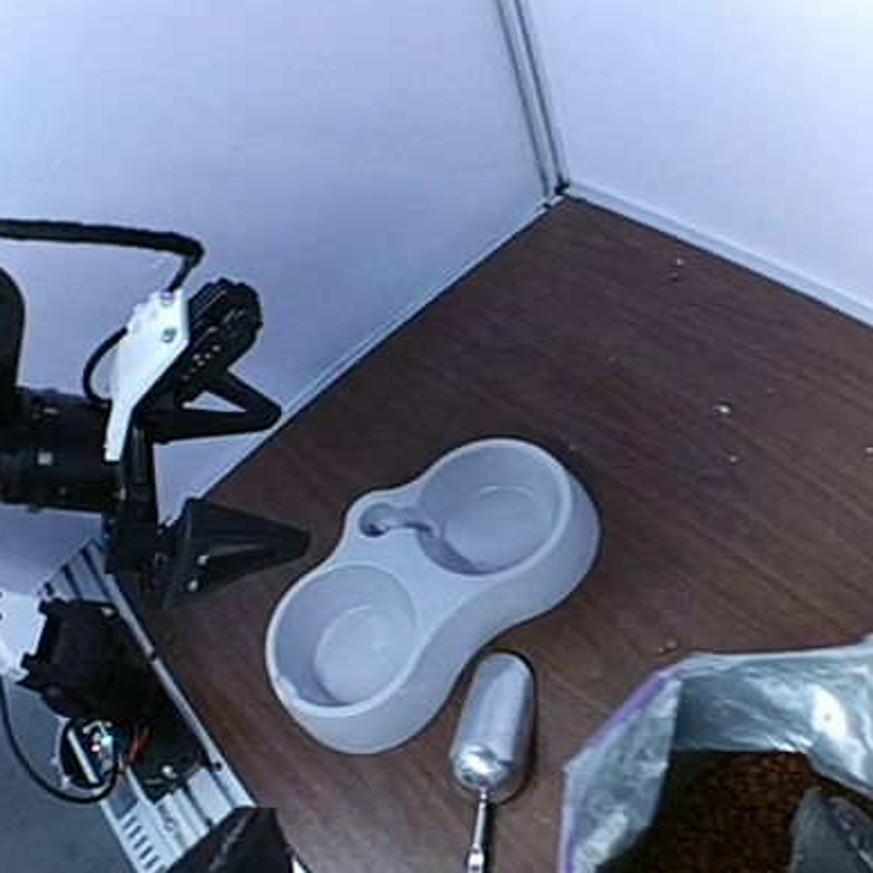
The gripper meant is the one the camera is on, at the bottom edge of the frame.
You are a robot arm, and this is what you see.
Q1. how much further does the gripper need to advance to be level with the bag @ (847,707)
Give it in centimeters.
A1. 13.9

Q2. lateral delta fingertips to the bag @ (847,707)
Give it in centimeters. Positive means right.
A2. +12.1

